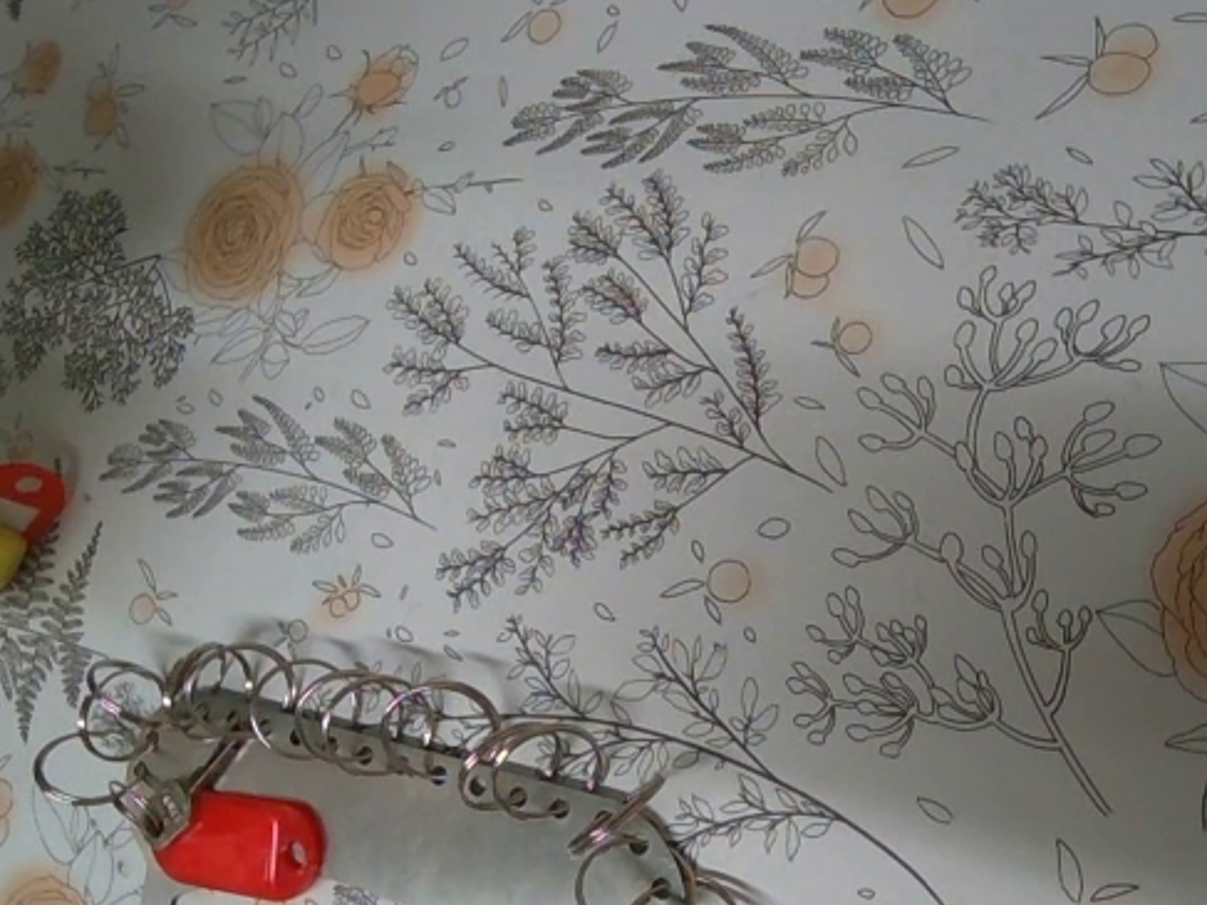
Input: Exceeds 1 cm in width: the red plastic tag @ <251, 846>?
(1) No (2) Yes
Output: 2
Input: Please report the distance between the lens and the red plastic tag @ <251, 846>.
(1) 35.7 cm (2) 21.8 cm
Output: 2
